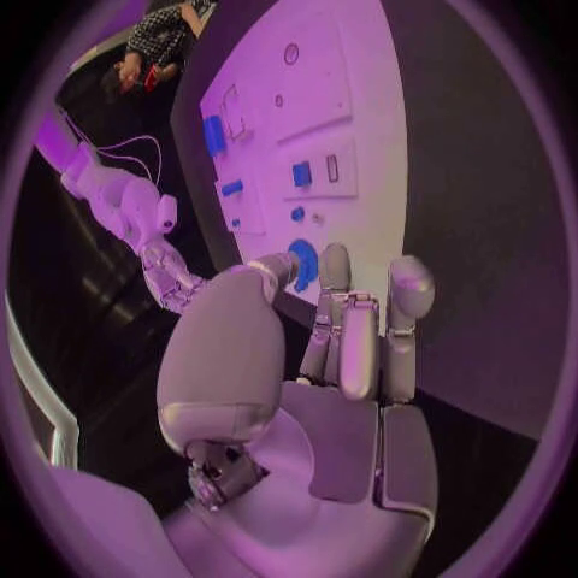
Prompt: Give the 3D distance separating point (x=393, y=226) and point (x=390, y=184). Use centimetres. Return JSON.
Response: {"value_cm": 3.6}

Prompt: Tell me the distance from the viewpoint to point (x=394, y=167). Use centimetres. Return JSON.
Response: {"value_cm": 12.0}

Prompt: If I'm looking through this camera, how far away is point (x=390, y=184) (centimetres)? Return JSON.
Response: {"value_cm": 13.0}

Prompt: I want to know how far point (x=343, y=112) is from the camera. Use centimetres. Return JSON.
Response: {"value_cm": 11.9}

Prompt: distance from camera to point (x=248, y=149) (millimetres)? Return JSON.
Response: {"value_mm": 233}

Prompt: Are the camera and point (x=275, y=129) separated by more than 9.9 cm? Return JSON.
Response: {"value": true}

